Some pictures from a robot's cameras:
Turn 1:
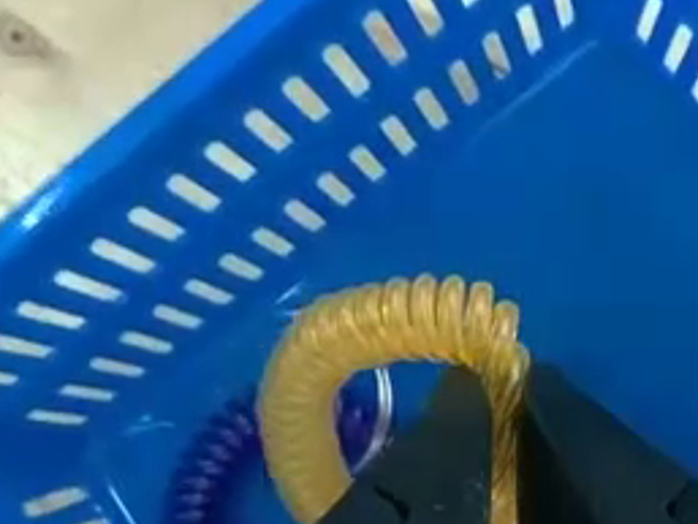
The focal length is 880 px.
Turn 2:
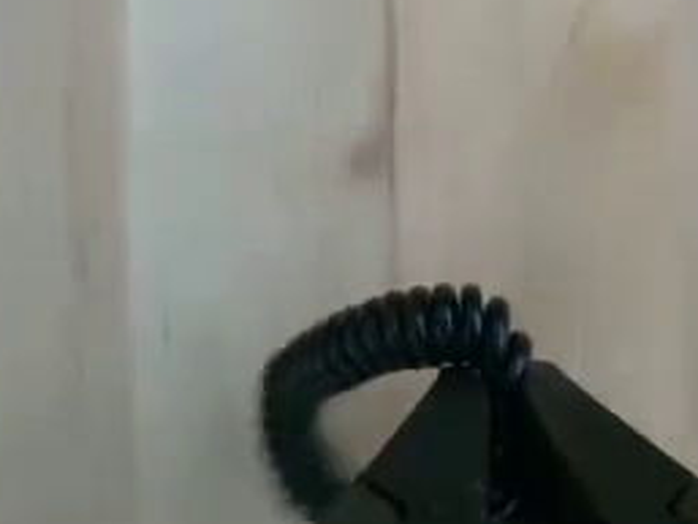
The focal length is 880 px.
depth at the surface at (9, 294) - 160 millimetres
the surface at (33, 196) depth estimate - 160 millimetres
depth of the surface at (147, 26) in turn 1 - 188 millimetres
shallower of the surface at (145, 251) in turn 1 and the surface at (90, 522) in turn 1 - the surface at (145, 251) in turn 1
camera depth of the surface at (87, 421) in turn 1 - 166 millimetres
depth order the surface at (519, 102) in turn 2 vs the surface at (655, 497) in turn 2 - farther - the surface at (519, 102) in turn 2
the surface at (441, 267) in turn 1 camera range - 161 millimetres
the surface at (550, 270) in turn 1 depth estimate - 156 millimetres
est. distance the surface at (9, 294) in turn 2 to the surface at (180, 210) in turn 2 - 34 millimetres
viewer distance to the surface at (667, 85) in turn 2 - 142 millimetres
